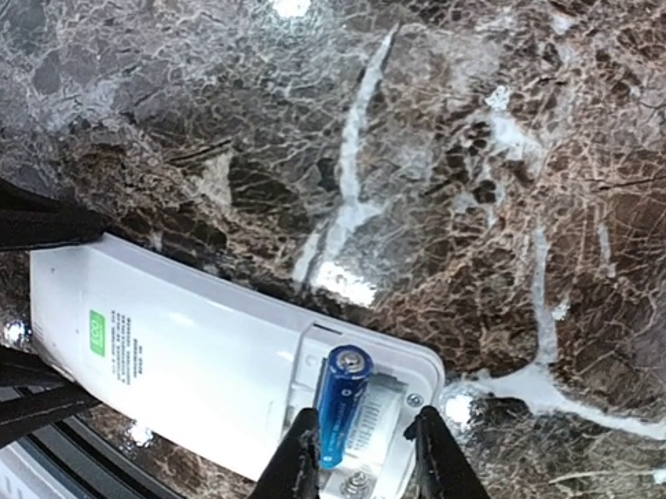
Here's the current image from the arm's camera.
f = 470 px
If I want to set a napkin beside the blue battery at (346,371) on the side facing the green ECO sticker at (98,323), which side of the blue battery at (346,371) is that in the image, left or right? left
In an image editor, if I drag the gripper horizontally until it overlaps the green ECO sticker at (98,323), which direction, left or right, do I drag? left
